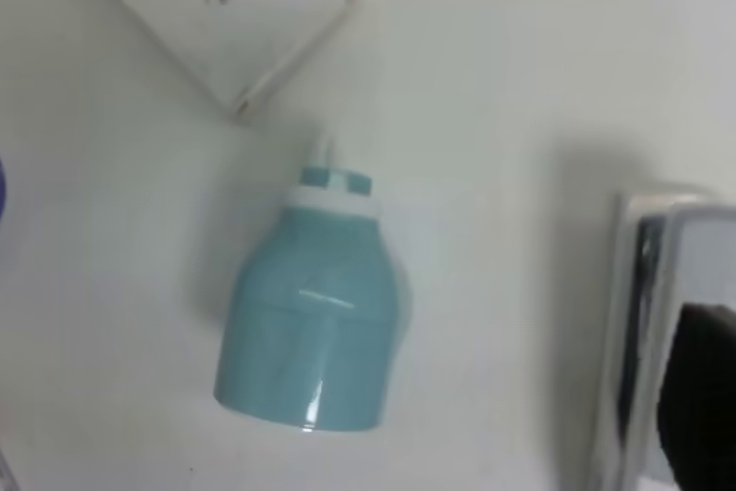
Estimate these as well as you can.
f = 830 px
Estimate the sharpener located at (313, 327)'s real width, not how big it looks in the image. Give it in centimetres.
5.6 cm
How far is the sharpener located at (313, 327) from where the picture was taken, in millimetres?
270 mm
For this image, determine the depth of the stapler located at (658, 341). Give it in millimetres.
272 mm
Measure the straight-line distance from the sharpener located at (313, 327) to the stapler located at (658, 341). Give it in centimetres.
11.2 cm
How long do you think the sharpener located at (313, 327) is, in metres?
0.089 m
